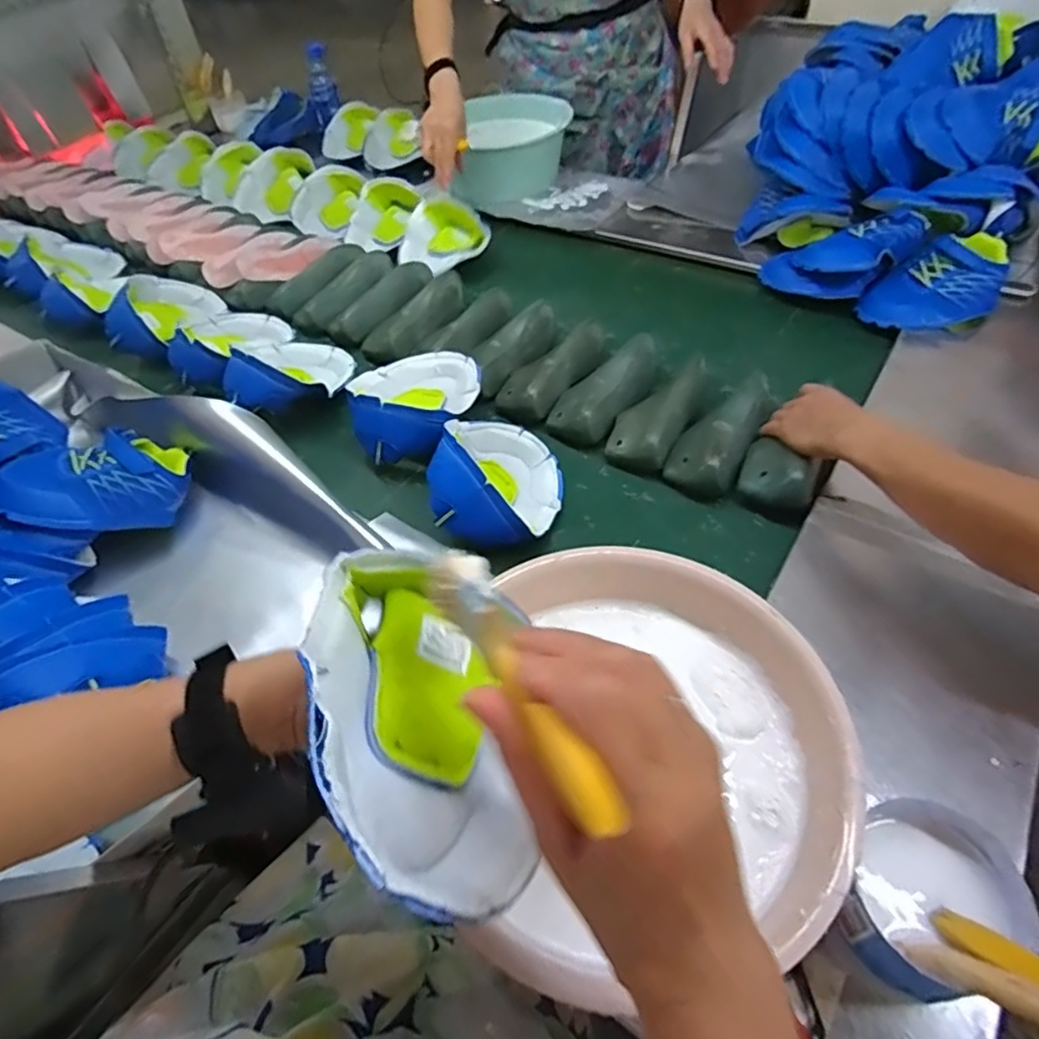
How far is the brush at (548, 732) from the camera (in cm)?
23.8
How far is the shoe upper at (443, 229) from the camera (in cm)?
117.5
